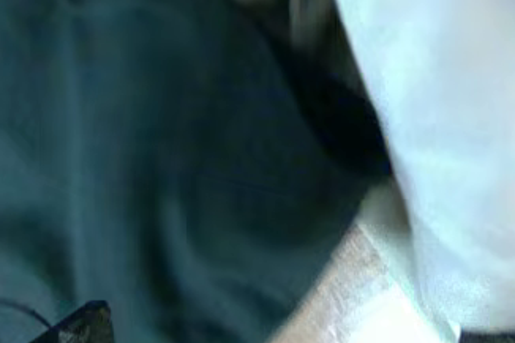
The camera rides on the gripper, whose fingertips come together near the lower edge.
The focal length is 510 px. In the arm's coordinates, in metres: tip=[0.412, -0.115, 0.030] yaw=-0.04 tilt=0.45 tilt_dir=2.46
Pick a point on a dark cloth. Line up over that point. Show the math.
Dark cloth: pixel (92, 162)
Where the gripper would land: (340, 263)
Offset right in the image: about -0.074 m
Offset up in the image: about 0.023 m
Image right, in the arm's axes = (cos(yaw), sin(yaw)) = (cos(-0.04), sin(-0.04)) = (0.999, -0.040)
Image up, in the arm's axes = (-sin(yaw), cos(yaw)) = (0.040, 0.999)
Move = offset right * image right + offset up * image up = -0.074 * (0.999, -0.040) + 0.023 * (0.040, 0.999) = (-0.073, 0.026) m
New position = tip + move = (0.412, -0.115) + (-0.073, 0.026) = (0.339, -0.089) m
Length of the move = sqrt((-0.073)^2 + 0.026^2) = 0.077 m
Lined up before the move (within 0.02 m)? 0.077 >= 0.02, so no
